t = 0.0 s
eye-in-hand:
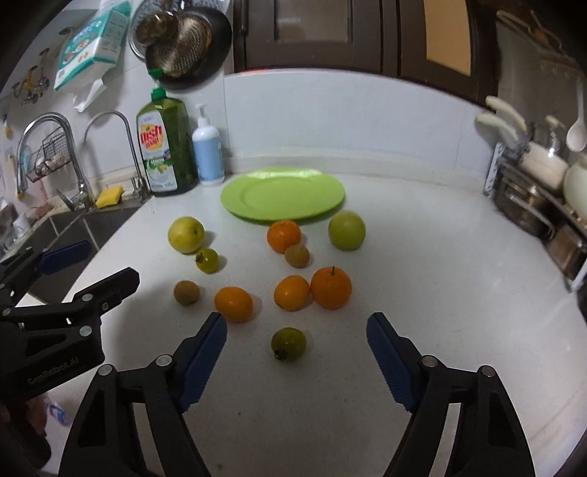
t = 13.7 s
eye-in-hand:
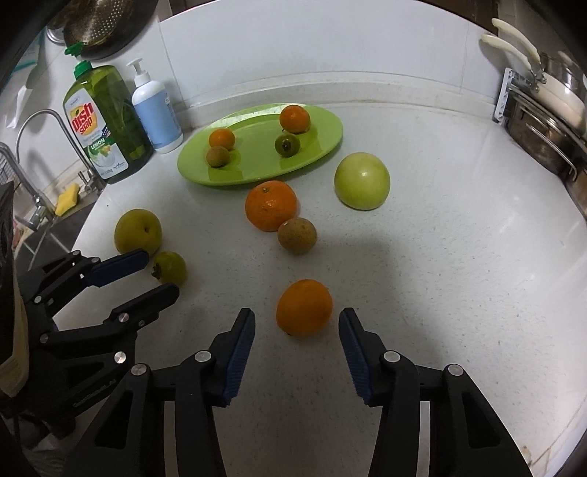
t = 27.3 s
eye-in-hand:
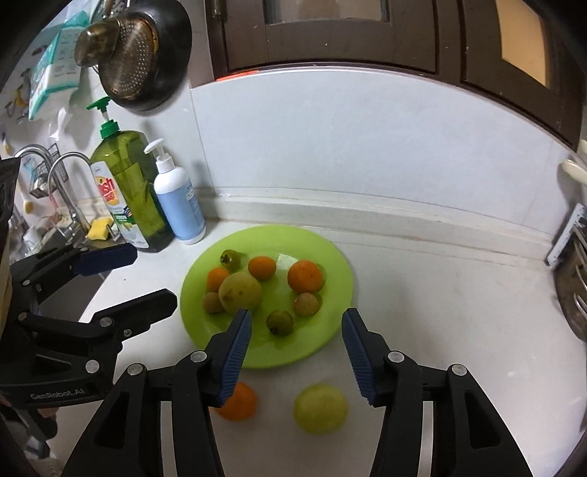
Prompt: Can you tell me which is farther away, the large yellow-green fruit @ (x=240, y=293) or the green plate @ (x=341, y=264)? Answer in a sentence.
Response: Of the two, the large yellow-green fruit @ (x=240, y=293) and the green plate @ (x=341, y=264), the farther is the green plate.

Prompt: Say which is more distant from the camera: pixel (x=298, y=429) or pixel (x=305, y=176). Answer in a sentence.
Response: Between pixel (x=298, y=429) and pixel (x=305, y=176), the one lying at greater depth is pixel (x=305, y=176).

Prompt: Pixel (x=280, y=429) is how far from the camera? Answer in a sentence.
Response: Pixel (x=280, y=429) sits 16.7 centimetres from the camera.

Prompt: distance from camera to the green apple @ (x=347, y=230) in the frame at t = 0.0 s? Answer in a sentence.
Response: The z-distance from the camera to the green apple @ (x=347, y=230) in the frame at t = 0.0 s is 26.8 centimetres.

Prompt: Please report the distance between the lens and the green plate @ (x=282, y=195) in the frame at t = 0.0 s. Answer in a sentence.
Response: Measured from the camera, the green plate @ (x=282, y=195) in the frame at t = 0.0 s is 40.5 centimetres away.

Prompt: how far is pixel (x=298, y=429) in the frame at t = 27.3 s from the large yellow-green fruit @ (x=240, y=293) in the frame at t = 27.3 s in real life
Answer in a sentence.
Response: The distance from the large yellow-green fruit @ (x=240, y=293) in the frame at t = 27.3 s to pixel (x=298, y=429) in the frame at t = 27.3 s is 15.3 centimetres.

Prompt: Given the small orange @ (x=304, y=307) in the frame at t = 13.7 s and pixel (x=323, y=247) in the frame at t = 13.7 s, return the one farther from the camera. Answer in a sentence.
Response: Ranking the small orange @ (x=304, y=307) in the frame at t = 13.7 s and pixel (x=323, y=247) in the frame at t = 13.7 s by depth, the farther comes out as pixel (x=323, y=247) in the frame at t = 13.7 s.

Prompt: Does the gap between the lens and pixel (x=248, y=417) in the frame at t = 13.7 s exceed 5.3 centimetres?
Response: yes

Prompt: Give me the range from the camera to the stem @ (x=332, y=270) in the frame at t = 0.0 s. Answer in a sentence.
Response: The estimated depth of the stem @ (x=332, y=270) in the frame at t = 0.0 s from the camera is 20.4 centimetres.

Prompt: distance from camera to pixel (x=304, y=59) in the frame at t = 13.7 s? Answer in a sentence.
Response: Pixel (x=304, y=59) in the frame at t = 13.7 s has a depth from the camera of 28.9 centimetres.

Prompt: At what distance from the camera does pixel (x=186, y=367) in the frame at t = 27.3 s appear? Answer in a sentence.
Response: Pixel (x=186, y=367) in the frame at t = 27.3 s sits 6.9 centimetres from the camera.

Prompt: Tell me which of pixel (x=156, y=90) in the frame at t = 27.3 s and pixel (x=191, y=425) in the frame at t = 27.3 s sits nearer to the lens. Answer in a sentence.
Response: Of the two, pixel (x=156, y=90) in the frame at t = 27.3 s and pixel (x=191, y=425) in the frame at t = 27.3 s, the one nearest the camera is pixel (x=191, y=425) in the frame at t = 27.3 s.

